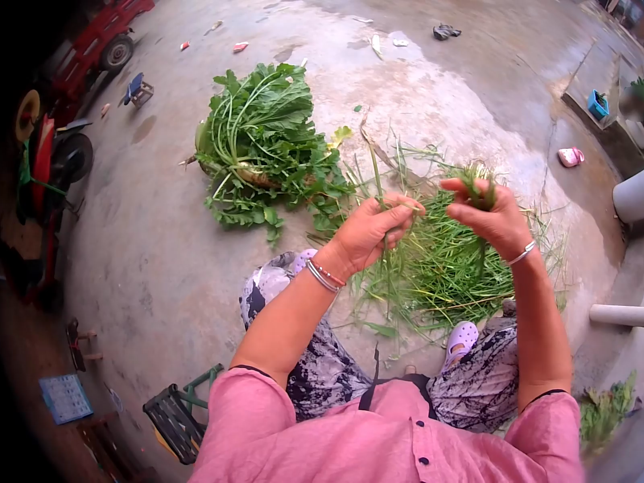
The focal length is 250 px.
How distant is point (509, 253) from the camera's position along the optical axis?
22.4 cm

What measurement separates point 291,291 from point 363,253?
0.337 ft

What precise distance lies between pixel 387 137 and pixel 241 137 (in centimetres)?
53.7

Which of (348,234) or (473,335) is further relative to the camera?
(473,335)

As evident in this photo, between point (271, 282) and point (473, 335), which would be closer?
point (271, 282)

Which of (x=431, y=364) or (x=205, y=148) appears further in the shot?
(x=205, y=148)

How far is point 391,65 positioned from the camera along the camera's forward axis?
959 millimetres

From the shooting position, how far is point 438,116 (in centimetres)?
84.0

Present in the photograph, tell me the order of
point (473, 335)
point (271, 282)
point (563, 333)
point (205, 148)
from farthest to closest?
point (205, 148) → point (473, 335) → point (271, 282) → point (563, 333)

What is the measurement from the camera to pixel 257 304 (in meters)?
0.352

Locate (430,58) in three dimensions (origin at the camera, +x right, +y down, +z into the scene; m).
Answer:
(0.503, -0.948, 0.923)

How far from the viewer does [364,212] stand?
0.305m

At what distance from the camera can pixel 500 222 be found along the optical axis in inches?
8.65

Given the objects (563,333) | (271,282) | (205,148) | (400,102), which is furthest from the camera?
(400,102)

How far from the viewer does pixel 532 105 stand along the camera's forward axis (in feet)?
2.532

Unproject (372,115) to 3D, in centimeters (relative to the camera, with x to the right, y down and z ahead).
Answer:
(18.7, -51.2, 89.7)

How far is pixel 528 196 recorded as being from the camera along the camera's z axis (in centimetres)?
71.5

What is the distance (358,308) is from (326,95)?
2.964 feet

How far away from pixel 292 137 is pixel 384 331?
70.6cm

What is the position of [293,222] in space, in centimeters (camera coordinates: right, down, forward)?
(-9.6, -6.3, 84.5)

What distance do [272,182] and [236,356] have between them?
62.6 centimetres

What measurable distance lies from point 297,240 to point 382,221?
0.594 metres

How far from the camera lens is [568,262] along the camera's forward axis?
640mm
